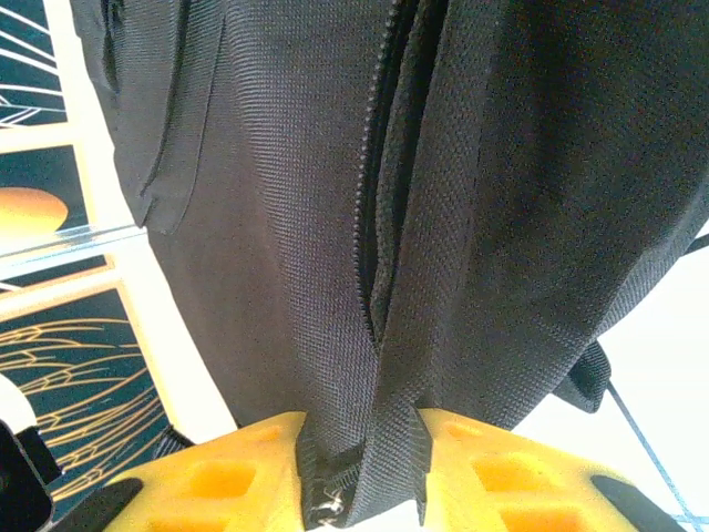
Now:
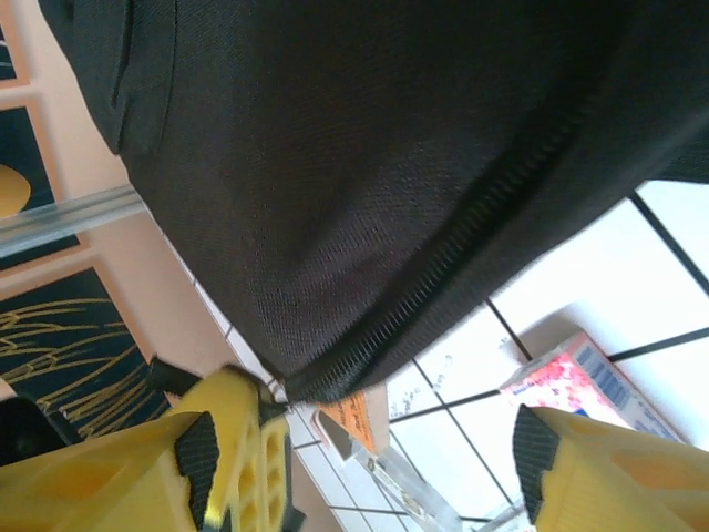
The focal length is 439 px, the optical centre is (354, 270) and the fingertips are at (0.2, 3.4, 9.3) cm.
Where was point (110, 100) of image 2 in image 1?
[139, 192]
